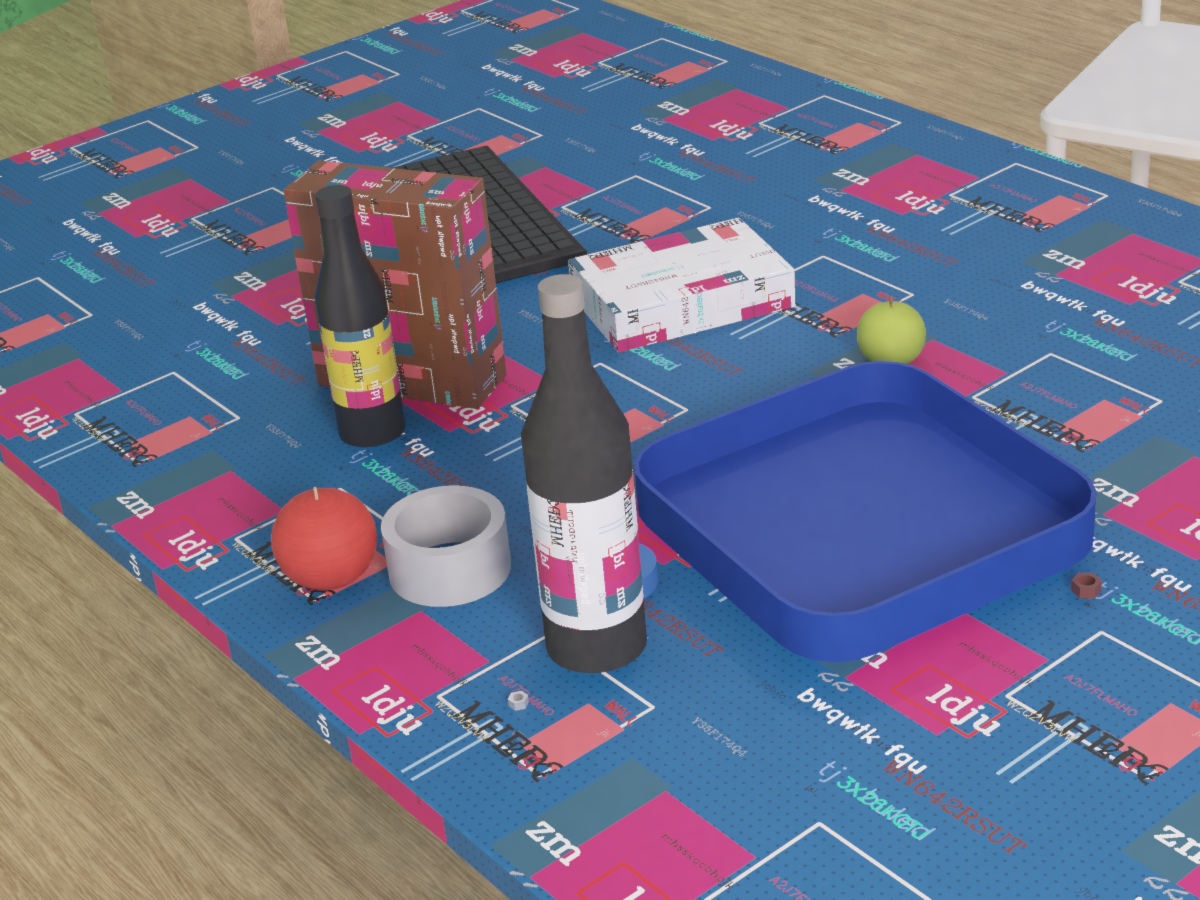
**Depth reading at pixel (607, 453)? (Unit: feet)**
Close to 4.6 ft.

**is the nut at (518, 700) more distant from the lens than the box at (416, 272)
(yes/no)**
no

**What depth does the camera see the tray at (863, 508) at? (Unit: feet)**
Close to 5.4 ft.

